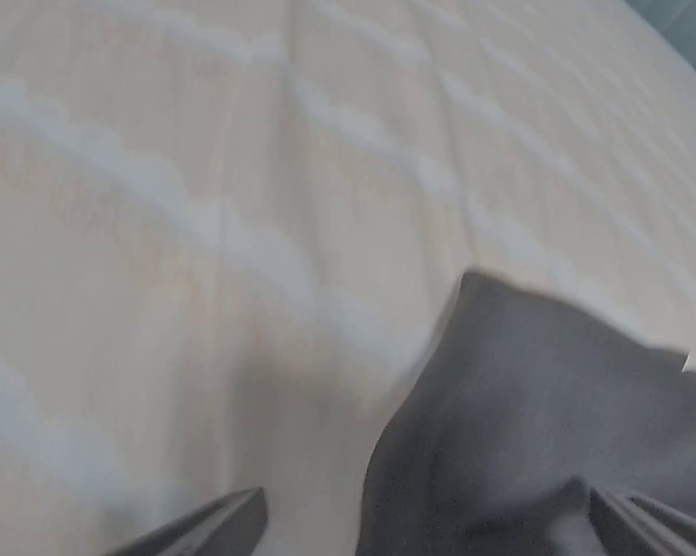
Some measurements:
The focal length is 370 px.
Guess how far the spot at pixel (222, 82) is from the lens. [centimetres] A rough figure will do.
14 cm
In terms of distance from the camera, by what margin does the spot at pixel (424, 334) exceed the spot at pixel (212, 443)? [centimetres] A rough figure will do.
3 cm
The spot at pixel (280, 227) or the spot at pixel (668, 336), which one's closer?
The spot at pixel (280, 227)
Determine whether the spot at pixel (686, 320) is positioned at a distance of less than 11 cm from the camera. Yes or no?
No
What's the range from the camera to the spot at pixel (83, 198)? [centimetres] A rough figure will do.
11 cm
